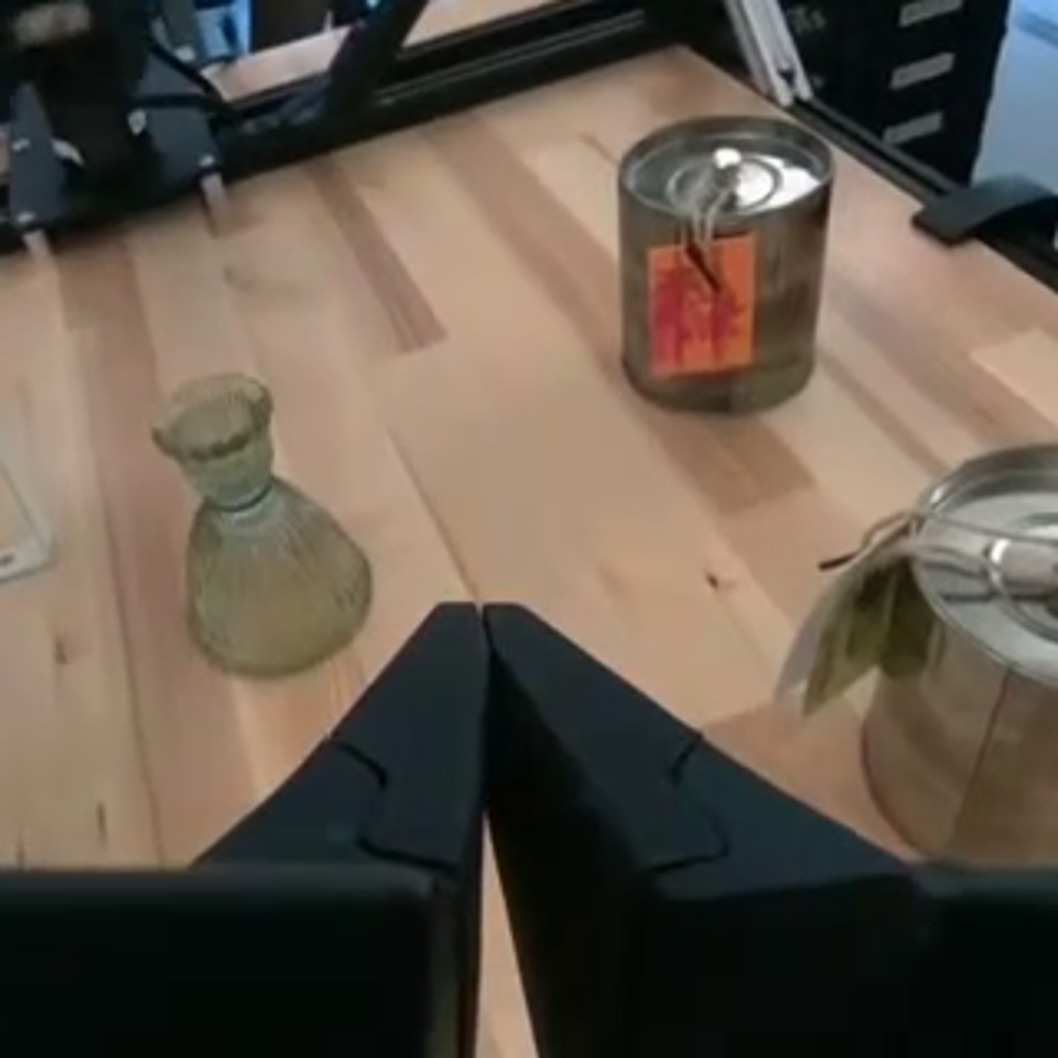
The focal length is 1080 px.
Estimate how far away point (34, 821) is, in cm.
36.1
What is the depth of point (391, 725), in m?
0.077
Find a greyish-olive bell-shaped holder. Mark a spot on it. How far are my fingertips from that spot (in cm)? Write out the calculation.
Where the fingertips would meet: at (487, 660), depth ≈ 11.0 cm
Greyish-olive bell-shaped holder: at (259, 530), depth ≈ 37.2 cm
Ahead = object depth - fingertip depth = 37.2 - 11.0 = 26.2 cm
Right of the fingertips ≈ -5.5 cm
Down from the fingertips ≈ 0.1 cm
Total distance = √(ahead² + right² + down²) = √(26.2² + (-5.5)² + 0.1²) = 26.8 cm
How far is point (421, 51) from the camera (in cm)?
72.8
